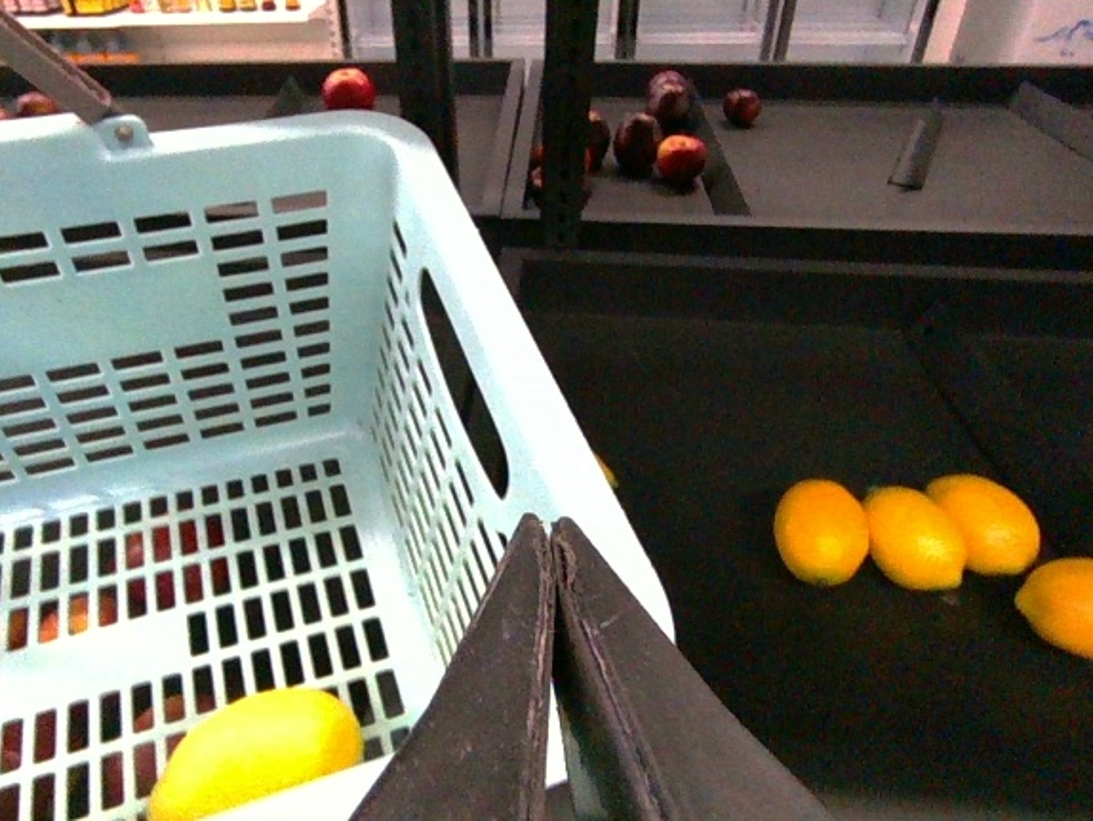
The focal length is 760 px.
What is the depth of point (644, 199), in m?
1.013
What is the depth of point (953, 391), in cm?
78.6
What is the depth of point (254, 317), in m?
0.371
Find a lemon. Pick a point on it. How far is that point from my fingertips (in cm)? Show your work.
Where the fingertips would meet: pixel (543, 543), depth ≈ 10.0 cm
Lemon: pixel (258, 749), depth ≈ 27.7 cm
Forward = object depth − fingertip depth = 27.7 − 10.0 = 17.7 cm
Right of the fingertips ≈ -9.1 cm
Down from the fingertips ≈ 11.6 cm
Total distance = √(forward² + right² + down²) = √(17.7² + (-9.1)² + 11.6²) = 23.0 cm
